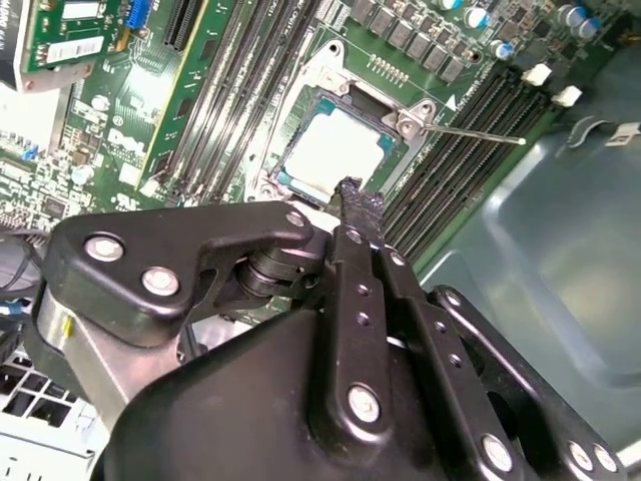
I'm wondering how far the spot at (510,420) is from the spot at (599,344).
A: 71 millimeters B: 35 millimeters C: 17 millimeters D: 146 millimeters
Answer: A: 71 millimeters
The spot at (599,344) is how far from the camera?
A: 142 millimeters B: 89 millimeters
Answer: A: 142 millimeters
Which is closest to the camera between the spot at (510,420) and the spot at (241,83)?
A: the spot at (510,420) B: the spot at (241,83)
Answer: A: the spot at (510,420)
